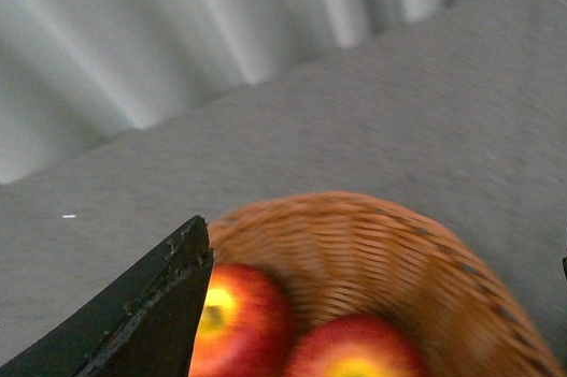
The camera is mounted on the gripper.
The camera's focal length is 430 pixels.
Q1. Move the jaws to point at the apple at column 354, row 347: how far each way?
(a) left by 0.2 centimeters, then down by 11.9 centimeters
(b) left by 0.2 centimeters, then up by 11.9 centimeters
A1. a

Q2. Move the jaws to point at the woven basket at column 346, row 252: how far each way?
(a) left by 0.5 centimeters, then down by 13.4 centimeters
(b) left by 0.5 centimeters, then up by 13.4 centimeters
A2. a

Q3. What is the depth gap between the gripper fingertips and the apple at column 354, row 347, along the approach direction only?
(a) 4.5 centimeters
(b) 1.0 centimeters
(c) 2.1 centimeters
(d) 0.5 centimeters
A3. a

